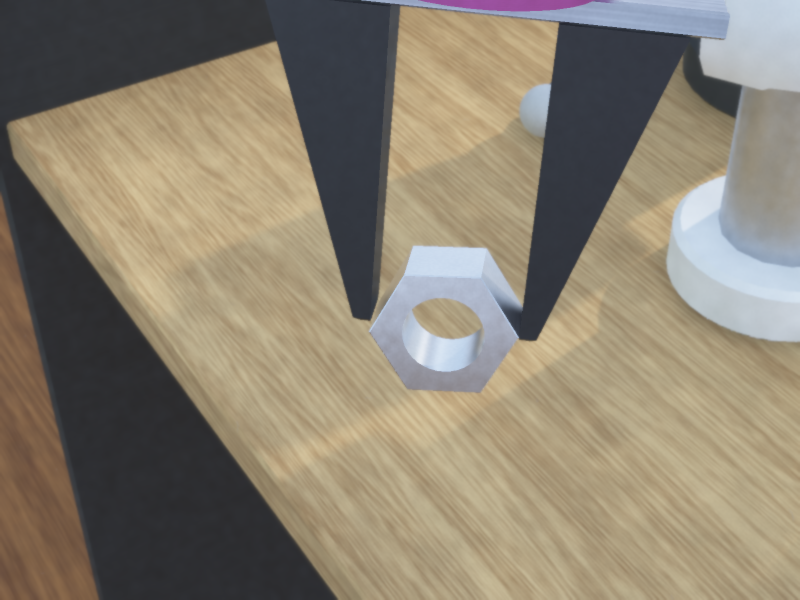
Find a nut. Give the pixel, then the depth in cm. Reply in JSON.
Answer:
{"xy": [435, 354], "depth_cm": 33.9}

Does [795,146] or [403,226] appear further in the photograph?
[403,226]

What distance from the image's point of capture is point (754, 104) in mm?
675

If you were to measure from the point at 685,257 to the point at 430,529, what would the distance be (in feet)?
0.719

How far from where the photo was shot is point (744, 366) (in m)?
0.706

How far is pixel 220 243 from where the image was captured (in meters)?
0.790

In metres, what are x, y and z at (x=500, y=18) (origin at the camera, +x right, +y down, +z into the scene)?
(0.075, -0.210, 1.000)

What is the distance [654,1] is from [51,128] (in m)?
0.666

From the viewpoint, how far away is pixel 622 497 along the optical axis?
0.636 metres

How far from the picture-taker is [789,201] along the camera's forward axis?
0.689 meters

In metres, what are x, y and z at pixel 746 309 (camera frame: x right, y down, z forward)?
(0.184, 0.005, 0.709)

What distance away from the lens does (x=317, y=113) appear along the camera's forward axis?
1.004ft

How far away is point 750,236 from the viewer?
71.4cm

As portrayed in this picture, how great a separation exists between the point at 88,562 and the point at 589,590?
1092mm

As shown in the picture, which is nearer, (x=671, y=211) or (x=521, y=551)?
(x=521, y=551)

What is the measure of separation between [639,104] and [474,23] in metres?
0.718

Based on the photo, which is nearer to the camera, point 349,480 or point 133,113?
point 349,480

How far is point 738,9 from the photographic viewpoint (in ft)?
2.074
